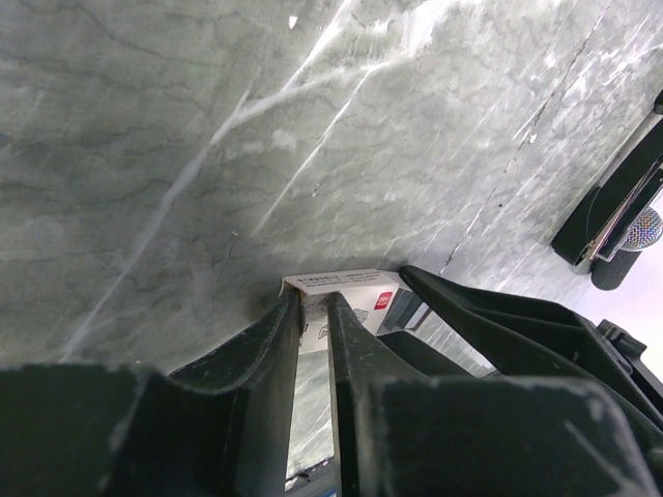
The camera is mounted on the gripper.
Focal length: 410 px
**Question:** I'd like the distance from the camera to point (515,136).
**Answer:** 197 millimeters

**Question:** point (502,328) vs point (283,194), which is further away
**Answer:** Point (502,328)

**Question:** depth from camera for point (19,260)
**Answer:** 85 millimeters

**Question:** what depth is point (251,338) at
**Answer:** 97 millimeters

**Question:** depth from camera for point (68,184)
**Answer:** 83 millimeters

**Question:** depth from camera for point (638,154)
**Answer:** 318 millimeters

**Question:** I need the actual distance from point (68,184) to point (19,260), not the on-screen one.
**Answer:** 20 millimeters

